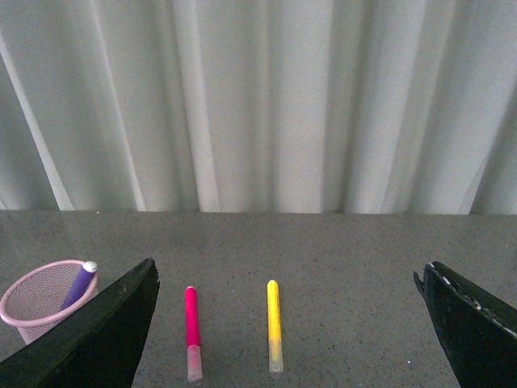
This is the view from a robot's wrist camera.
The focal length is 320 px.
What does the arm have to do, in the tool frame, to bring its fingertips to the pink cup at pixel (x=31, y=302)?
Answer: 26.2 cm left, 20.9 cm down, 17.2 cm forward
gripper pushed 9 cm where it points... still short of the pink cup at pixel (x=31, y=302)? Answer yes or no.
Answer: yes
